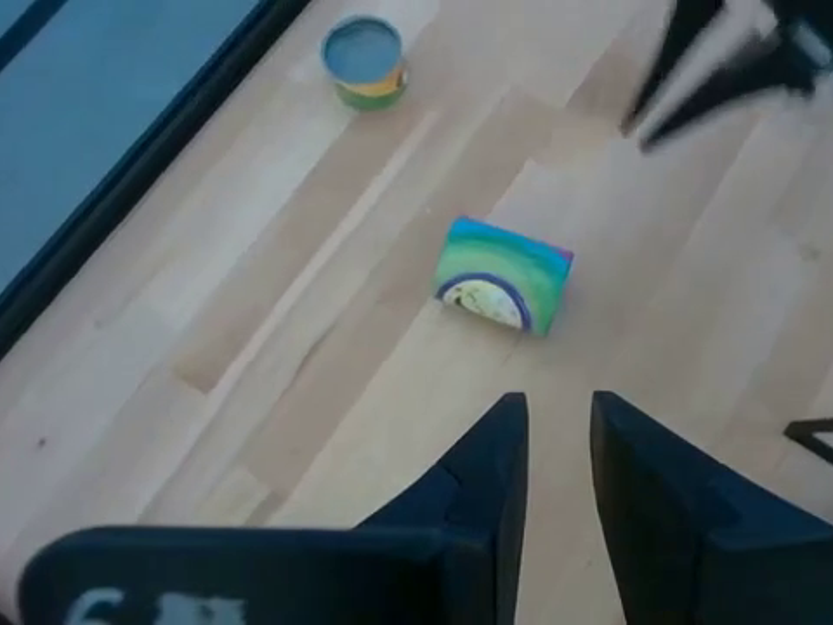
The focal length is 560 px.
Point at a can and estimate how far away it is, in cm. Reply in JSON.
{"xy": [363, 44], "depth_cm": 44.7}
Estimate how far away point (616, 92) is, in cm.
47.1
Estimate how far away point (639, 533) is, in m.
0.077
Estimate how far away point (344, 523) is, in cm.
39.3
